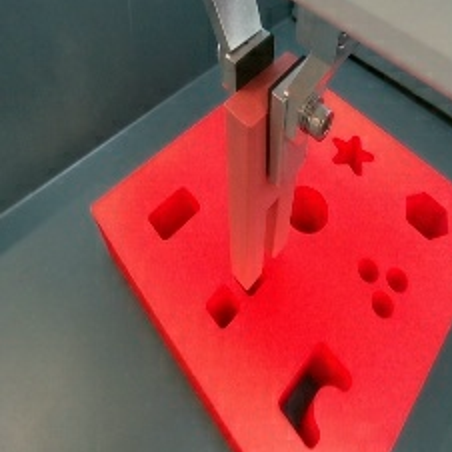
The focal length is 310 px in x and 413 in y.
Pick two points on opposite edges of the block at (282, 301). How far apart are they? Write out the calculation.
Physical span ≈ 23.3 cm
Opposite edges: (187, 374), (443, 178)
Span in the image = √((443 − 187)² + (374 − 178)²) = 322 px
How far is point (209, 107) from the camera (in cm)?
37.3
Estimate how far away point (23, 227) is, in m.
0.287
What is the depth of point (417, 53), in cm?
6.6
